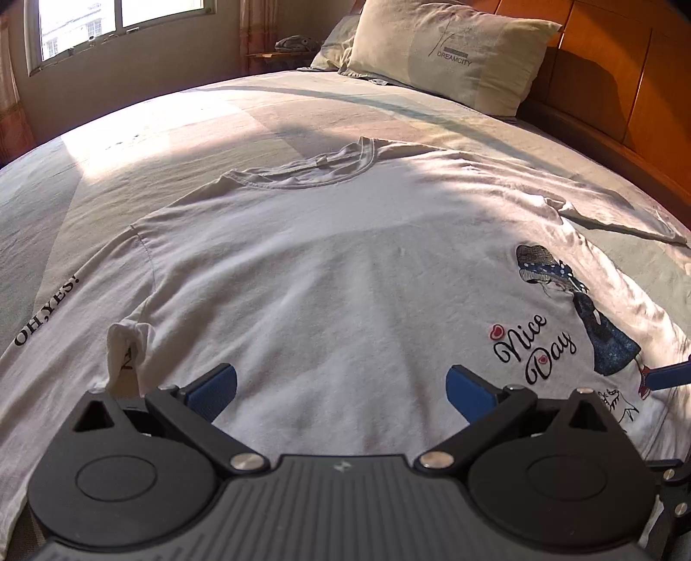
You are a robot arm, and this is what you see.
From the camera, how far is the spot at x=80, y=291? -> around 21.8 cm
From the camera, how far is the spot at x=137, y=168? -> around 39.8 cm
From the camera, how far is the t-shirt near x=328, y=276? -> around 24.2 cm
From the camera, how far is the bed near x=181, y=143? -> around 46.7 cm
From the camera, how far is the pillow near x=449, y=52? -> around 65.7 cm
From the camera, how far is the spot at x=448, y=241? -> around 27.9 cm
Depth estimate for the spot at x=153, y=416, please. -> around 7.9 cm
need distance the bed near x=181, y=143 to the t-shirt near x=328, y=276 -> around 42.9 cm
